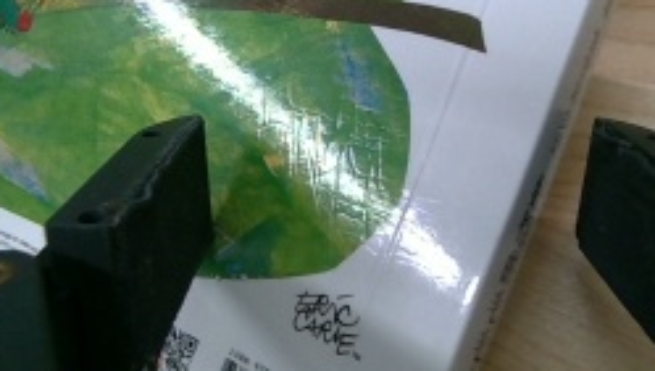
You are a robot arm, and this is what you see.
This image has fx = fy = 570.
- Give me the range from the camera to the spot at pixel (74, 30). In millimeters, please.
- 102 millimeters
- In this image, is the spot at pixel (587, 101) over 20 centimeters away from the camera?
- nope
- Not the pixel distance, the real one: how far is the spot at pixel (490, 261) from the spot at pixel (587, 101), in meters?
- 0.057 meters
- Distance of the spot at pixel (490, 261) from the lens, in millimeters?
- 89 millimeters
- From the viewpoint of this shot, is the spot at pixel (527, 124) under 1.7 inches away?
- nope
